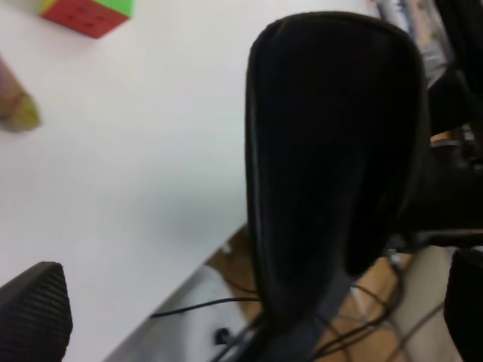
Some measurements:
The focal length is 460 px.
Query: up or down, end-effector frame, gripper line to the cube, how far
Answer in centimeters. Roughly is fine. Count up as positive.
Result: 4
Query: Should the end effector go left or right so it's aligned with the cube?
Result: left
